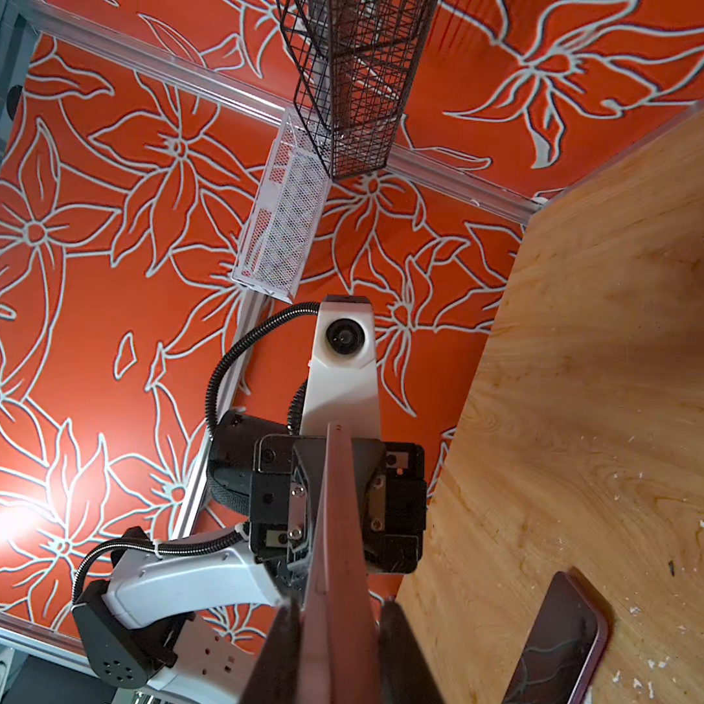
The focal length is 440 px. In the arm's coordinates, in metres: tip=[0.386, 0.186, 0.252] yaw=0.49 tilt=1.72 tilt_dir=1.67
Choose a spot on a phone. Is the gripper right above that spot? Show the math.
Phone: pixel (554, 674)
Spot straight below the gripper: (335, 625)
Offset right in the picture ≈ -0.110 m, ignoring height (the point only appears right of the landing spot because of the viewpoint)
Offset up in the picture ≈ 0.244 m, ignoring height (the point only appears below the landing spot because of the viewpoint)
Picture right, in the arm's axes = (cos(yaw), sin(yaw)) = (cos(0.49), sin(0.49)) = (0.882, 0.471)
Picture up, in the arm's axes = (-sin(yaw), cos(yaw)) = (-0.471, 0.882)
Move = offset right × picture right + offset up × picture up = -0.110 × (0.882, 0.471) + 0.244 × (-0.471, 0.882) = (-0.212, 0.163) m
Target = tip + move = (0.386, 0.186) + (-0.212, 0.163) = (0.174, 0.349) m
Length of the move = √((-0.212)² + 0.163²) = 0.267 m
Lined up (within 0.02 m)? 0.267 ≥ 0.02, so no
